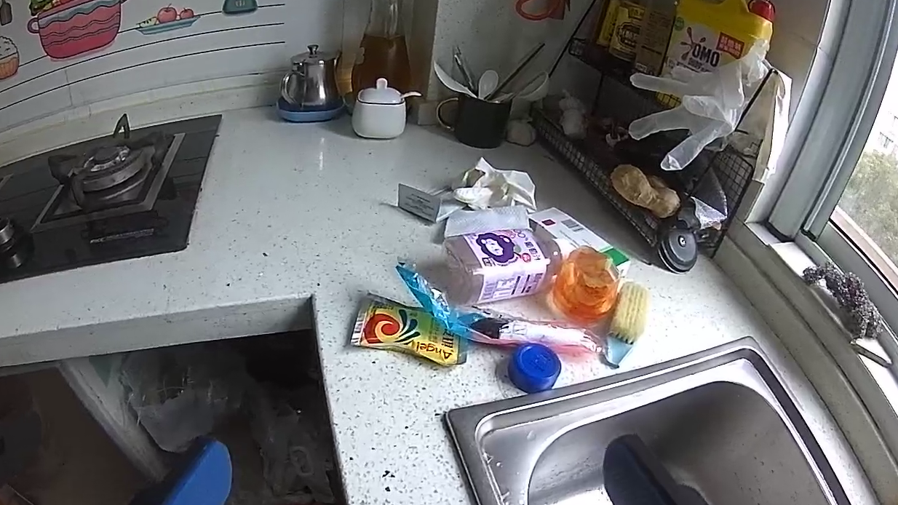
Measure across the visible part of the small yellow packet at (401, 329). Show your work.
Physical span ≈ 9.5 cm
Opposite edges: (356, 318), (462, 344)
Apparent span = sqrt((462 - 356)^2 + (344 - 318)^2) = 109 px
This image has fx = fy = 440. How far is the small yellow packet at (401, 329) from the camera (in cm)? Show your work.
Distance = focal length * physical span / apparent span = 440 * 9.5 / 109 = 38.3 cm
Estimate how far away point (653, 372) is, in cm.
38.2
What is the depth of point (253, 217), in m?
0.496
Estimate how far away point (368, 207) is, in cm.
53.0
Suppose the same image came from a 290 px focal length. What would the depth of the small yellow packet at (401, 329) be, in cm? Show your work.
Distance = focal length * physical span / apparent span = 290 * 9.5 / 109 = 25.3 cm
